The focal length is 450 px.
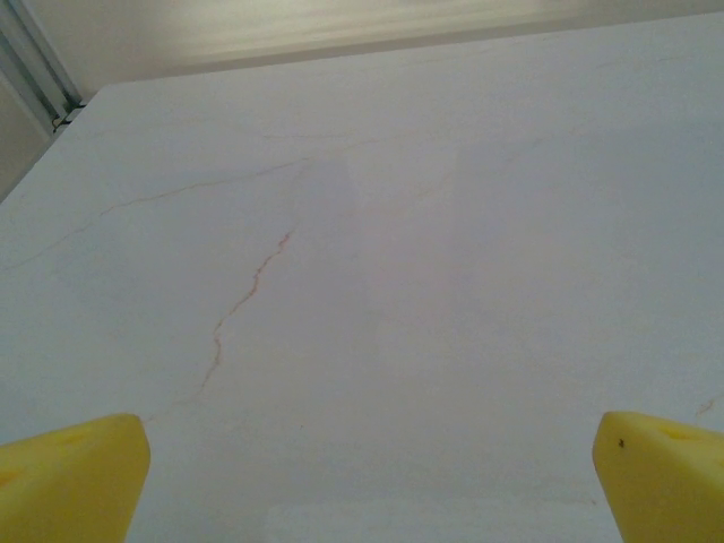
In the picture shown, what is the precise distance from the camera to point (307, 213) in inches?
9.85

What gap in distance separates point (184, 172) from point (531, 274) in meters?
0.226

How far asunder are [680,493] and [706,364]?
0.378ft

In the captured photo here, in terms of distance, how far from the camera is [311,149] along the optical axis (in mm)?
294

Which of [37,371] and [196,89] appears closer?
[37,371]

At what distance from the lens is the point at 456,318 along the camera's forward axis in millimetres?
191

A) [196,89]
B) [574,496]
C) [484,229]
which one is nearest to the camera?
[574,496]

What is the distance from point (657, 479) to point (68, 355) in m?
0.226

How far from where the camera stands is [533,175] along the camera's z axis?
24.8cm

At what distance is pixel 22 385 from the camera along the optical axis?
0.641ft

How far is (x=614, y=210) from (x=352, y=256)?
134 mm

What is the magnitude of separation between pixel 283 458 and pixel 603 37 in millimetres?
389

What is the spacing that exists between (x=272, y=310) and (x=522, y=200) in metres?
0.141

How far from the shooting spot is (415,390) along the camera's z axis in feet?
0.562

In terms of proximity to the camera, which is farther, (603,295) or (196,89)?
(196,89)

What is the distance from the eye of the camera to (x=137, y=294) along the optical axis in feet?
0.735

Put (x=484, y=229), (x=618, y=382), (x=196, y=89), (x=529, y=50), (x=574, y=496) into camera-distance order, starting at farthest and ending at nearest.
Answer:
(x=196, y=89) → (x=529, y=50) → (x=484, y=229) → (x=618, y=382) → (x=574, y=496)

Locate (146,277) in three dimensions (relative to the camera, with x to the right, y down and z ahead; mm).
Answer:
(-113, 4, 232)

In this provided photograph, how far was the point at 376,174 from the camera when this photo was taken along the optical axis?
26.7 centimetres

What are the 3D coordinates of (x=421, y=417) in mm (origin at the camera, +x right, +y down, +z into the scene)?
(22, 54, 164)

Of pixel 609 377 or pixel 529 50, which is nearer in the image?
pixel 609 377

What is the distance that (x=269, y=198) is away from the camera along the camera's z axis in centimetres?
26.4

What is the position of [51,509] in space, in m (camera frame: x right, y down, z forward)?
(-0.050, 0.038, 0.071)
